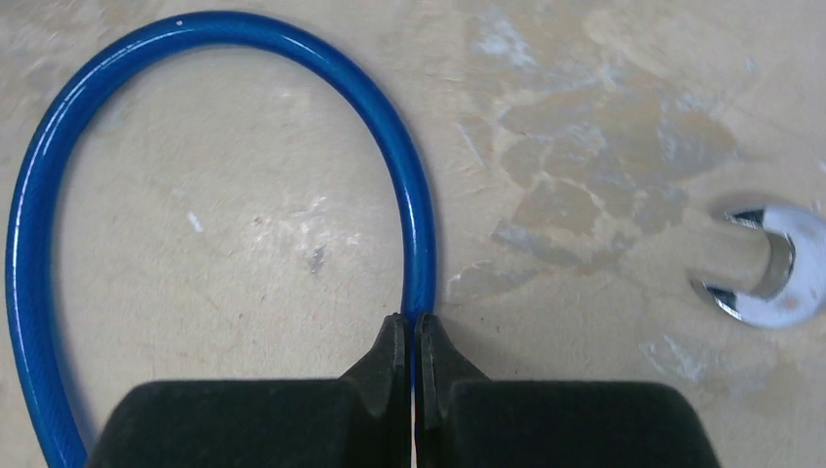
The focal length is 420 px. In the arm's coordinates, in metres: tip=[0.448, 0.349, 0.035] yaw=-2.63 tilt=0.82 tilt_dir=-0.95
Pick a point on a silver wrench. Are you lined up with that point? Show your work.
Silver wrench: pixel (772, 307)
Spot straight below the gripper: (419, 307)
Offset right in the picture ≈ 0.123 m
Offset up in the picture ≈ 0.003 m
Picture right, in the arm's axes = (cos(yaw), sin(yaw)) = (cos(-2.63), sin(-2.63)) = (-0.872, -0.490)
Picture up, in the arm's axes = (-sin(yaw), cos(yaw)) = (0.490, -0.872)
Move = offset right × picture right + offset up × picture up = 0.123 × (-0.872, -0.490) + 0.003 × (0.490, -0.872) = (-0.106, -0.063) m
Goal = tip + move = (0.448, 0.349) + (-0.106, -0.063) = (0.342, 0.286) m
Length of the move = √((-0.106)² + (-0.063)²) = 0.123 m
Lined up (within 0.02 m)? 0.123 ≥ 0.02, so no
